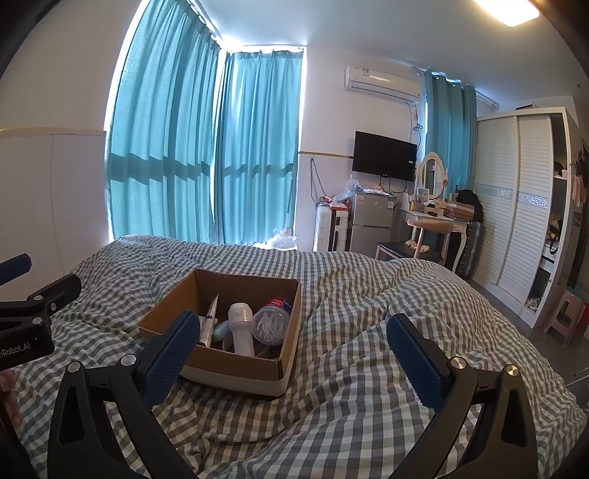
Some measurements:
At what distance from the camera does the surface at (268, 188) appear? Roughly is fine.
2.5 metres.
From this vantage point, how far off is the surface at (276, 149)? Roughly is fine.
2.4 metres.
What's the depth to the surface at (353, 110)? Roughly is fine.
2.1 metres.
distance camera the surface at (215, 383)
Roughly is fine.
0.3 metres.
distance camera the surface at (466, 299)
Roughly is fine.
0.4 metres.
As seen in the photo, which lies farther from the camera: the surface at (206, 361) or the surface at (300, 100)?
The surface at (300, 100).
